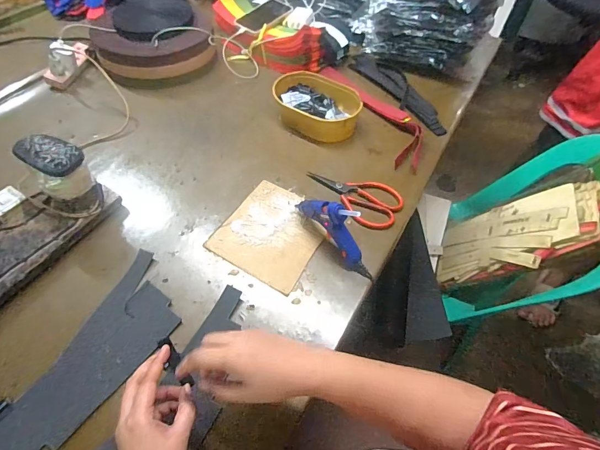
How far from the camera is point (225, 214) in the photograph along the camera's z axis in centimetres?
60.4

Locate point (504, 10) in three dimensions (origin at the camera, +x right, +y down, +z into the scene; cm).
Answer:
(75.0, -78.7, 130.5)

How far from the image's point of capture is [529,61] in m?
1.914

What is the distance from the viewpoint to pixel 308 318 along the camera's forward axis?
0.510 m

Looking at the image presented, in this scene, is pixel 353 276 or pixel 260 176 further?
pixel 260 176

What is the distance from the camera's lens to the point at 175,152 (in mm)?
687

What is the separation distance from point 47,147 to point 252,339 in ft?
1.329

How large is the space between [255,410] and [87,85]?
773 mm

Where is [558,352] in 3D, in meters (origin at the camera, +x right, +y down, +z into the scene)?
(0.877, 0.435, 1.207)

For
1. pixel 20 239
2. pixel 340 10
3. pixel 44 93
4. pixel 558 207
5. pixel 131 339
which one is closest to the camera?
pixel 131 339

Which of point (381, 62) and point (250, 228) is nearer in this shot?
point (250, 228)

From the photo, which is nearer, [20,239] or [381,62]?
[20,239]

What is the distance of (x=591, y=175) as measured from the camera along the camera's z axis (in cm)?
70.5

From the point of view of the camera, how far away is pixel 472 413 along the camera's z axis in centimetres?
34.5

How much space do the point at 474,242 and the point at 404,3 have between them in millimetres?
547

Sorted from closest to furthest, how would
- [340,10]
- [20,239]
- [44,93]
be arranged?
[20,239] → [44,93] → [340,10]

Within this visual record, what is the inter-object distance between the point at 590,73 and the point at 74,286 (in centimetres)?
115.9

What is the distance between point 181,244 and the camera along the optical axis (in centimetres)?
56.8

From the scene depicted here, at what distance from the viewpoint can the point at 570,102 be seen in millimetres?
911

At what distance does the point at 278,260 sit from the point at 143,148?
363mm

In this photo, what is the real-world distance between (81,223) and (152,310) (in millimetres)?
194

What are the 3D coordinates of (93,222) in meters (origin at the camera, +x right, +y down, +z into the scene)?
(-0.331, -0.004, 0.569)

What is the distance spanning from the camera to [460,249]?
2.788 ft
